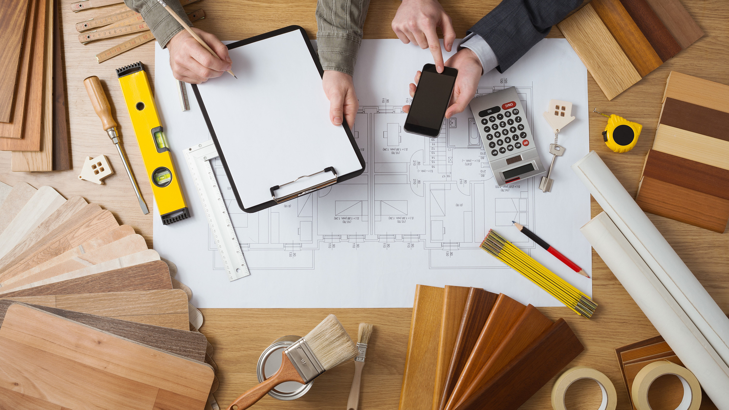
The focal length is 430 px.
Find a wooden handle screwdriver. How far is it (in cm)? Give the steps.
Pixel: (110, 128)
Endpoints: (88, 77), (146, 213)
Apparent size = sqrt((146 - 88)^2 + (213 - 77)^2) = 148 px
Actual size: about 28.2 cm
Distance = focal length * actual size / apparent size = 430 * 28.2 / 148 = 81.9 cm
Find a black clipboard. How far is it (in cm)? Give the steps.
Pixel: (282, 183)
Endpoints: (256, 36), (295, 197)
Apparent size = sqrt((295 - 256)^2 + (197 - 36)^2) = 166 px
Actual size: about 29.1 cm
Distance = focal length * actual size / apparent size = 430 * 29.1 / 166 = 75.4 cm
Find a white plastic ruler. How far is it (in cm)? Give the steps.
Pixel: (216, 208)
Endpoints: (196, 146), (238, 278)
Apparent size = sqrt((238 - 196)^2 + (278 - 146)^2) = 139 px
Actual size: about 26.7 cm
Distance = focal length * actual size / apparent size = 430 * 26.7 / 139 = 82.6 cm
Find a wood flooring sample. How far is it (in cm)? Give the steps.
Pixel: (124, 305)
Endpoints: (3, 296), (187, 311)
Apparent size = sqrt((187 - 3)^2 + (311 - 296)^2) = 185 px
Actual size: about 32.7 cm
Distance = focal length * actual size / apparent size = 430 * 32.7 / 185 = 76.0 cm
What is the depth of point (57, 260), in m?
0.79
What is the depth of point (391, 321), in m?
0.80
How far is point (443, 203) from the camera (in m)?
0.83
